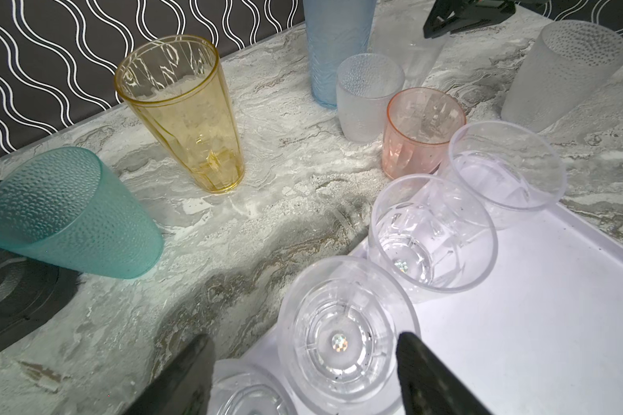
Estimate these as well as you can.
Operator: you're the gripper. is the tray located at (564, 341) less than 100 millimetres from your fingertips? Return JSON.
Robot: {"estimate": false}
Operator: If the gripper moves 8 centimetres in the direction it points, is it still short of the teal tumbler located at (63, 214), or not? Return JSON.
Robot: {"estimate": true}
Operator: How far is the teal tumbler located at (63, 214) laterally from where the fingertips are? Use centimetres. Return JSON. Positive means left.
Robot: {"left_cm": 20.8}
